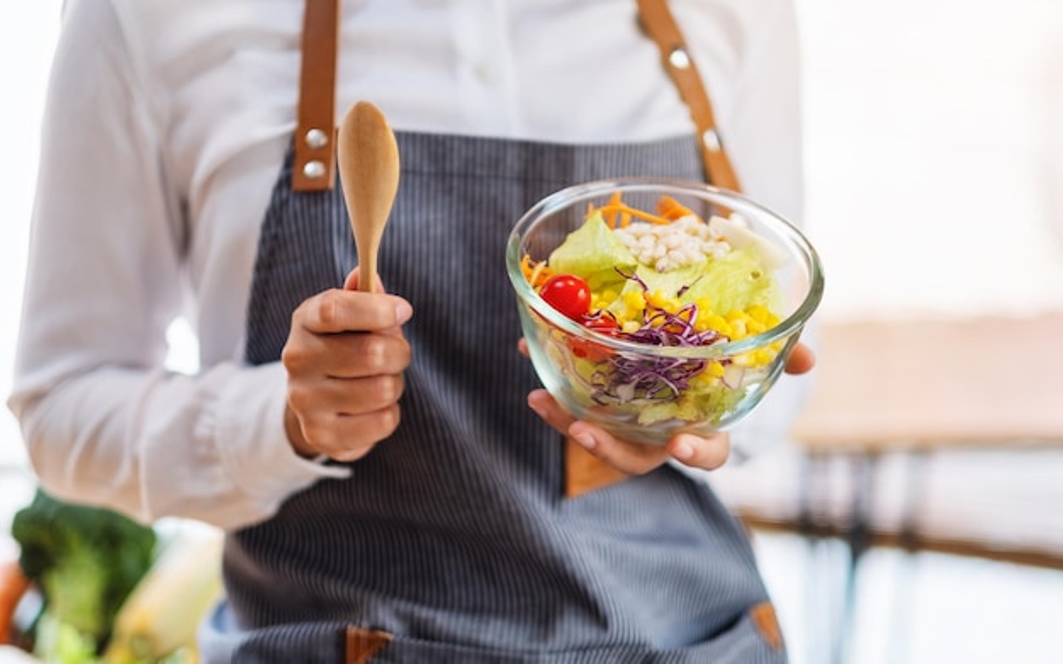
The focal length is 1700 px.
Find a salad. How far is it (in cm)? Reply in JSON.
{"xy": [661, 309], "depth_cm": 95.1}
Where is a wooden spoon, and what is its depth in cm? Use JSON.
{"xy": [367, 180], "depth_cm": 91.1}
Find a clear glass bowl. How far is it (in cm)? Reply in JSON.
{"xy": [697, 365], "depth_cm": 94.9}
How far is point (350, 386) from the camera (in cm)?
105.2
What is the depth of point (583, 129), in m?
1.242
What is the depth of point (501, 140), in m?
1.200
